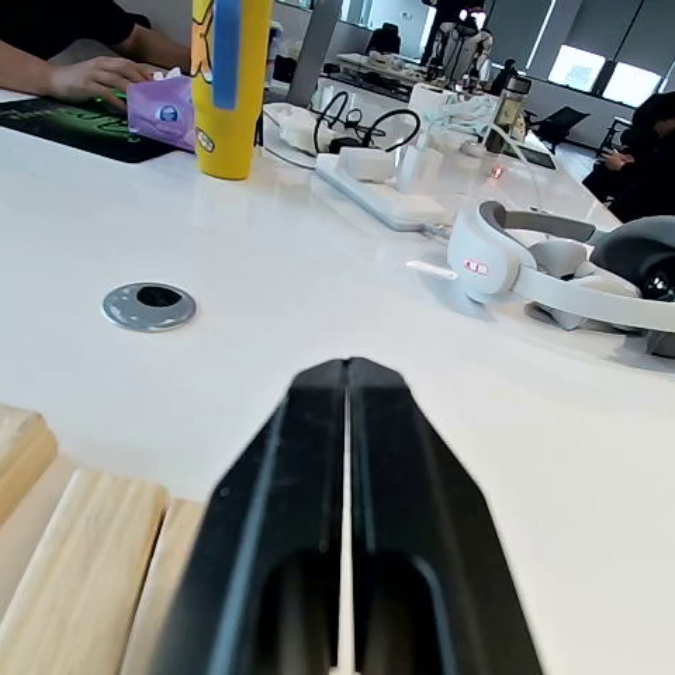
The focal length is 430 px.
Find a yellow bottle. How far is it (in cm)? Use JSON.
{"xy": [231, 28], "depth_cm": 41.8}
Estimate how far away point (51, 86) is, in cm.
65.4
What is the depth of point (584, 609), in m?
0.19
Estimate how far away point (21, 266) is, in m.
0.30
